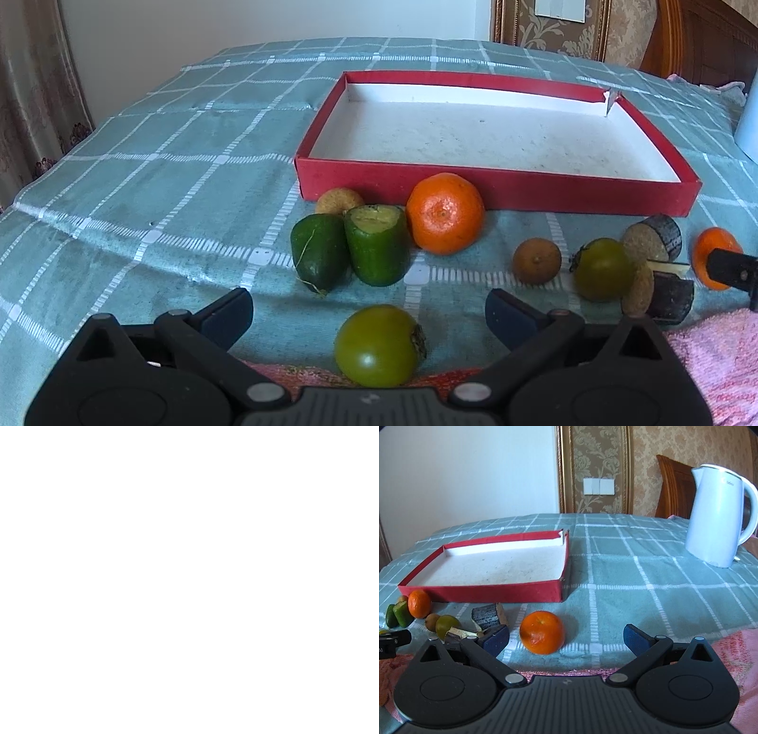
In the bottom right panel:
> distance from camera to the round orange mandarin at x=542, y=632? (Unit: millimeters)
Estimated at 152 mm.
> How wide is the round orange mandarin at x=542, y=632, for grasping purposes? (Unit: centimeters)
It measures about 4.3 cm.
